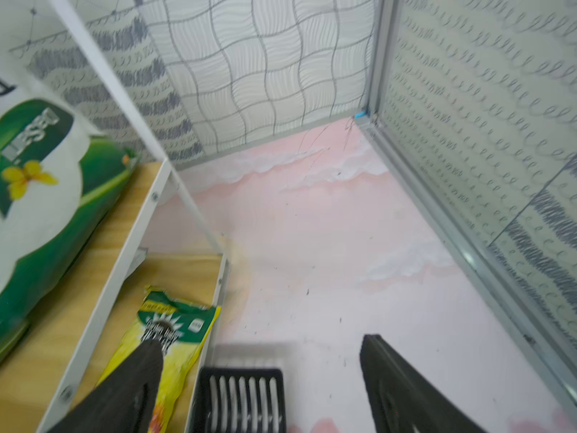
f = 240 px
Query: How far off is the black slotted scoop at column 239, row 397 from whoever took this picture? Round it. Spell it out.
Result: Twenty-seven centimetres.
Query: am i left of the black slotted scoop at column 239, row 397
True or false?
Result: False.
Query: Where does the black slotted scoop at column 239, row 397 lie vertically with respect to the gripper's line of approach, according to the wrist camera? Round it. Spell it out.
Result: Down twenty-one centimetres.
